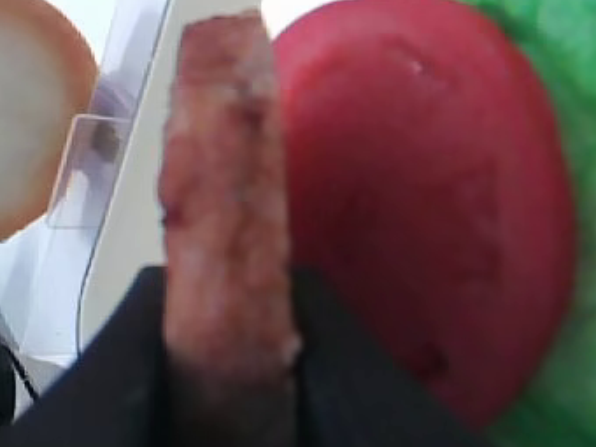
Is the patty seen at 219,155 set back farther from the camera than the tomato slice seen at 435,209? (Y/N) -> N
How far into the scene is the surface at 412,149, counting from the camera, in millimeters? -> Roughly 148 millimeters.
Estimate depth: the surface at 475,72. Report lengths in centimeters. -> Roughly 13.8 centimeters from the viewpoint.
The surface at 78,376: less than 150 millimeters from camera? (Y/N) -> Y
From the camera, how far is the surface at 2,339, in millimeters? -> Depth: 429 millimeters.
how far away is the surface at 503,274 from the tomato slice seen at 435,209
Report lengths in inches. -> 0.6 inches
